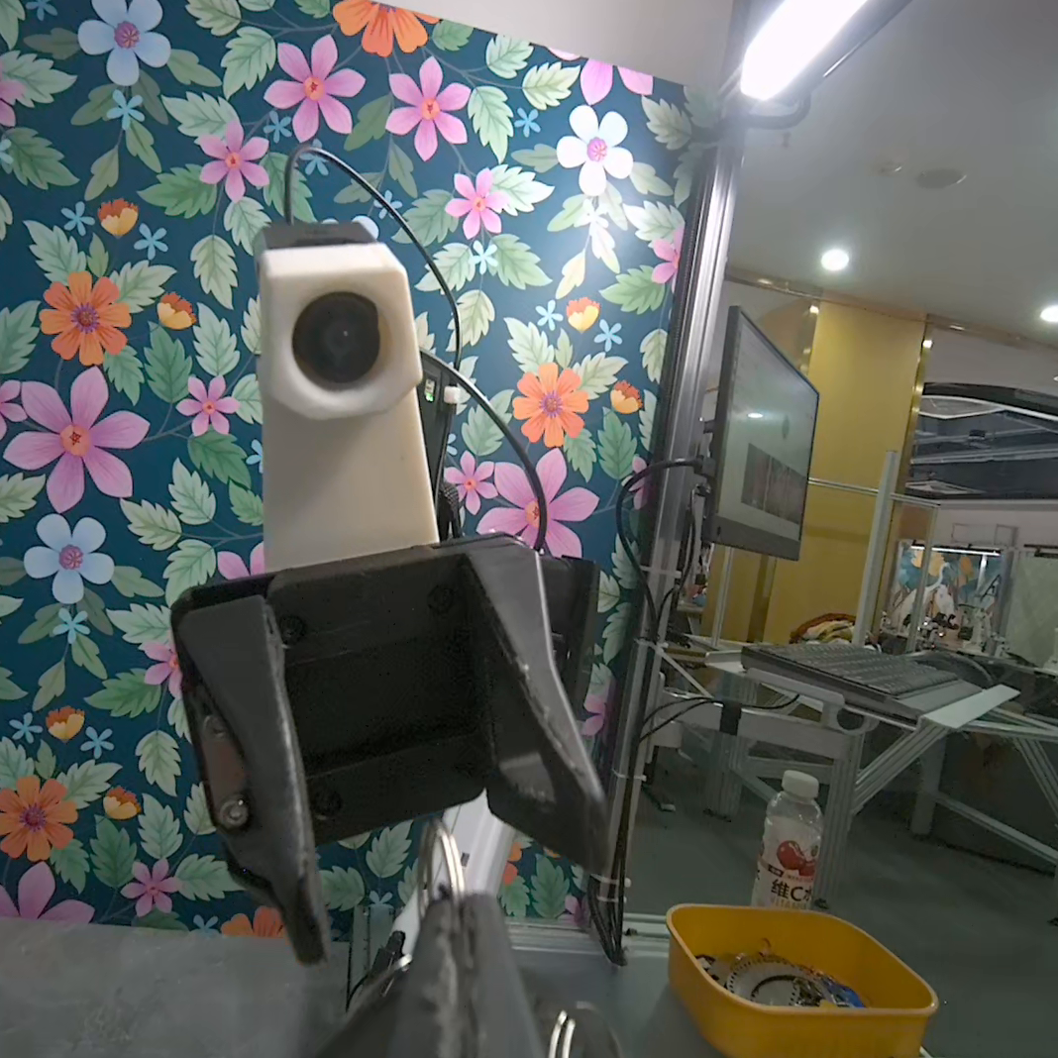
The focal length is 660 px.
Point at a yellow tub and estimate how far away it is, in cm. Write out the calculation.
Location: (790, 1036)
Endpoints: (668, 987), (937, 995)
Apparent size = √((937 - 668)² + (995 - 987)²) = 269 px
Actual size ≈ 25.6 cm
Depth = focal length × actual size / apparent size = 660 × 25.6 / 269 = 62.8 cm
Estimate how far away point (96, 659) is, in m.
0.72
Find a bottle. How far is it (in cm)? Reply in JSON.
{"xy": [790, 848], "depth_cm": 81.6}
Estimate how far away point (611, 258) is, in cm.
75.3
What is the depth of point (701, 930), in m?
0.73
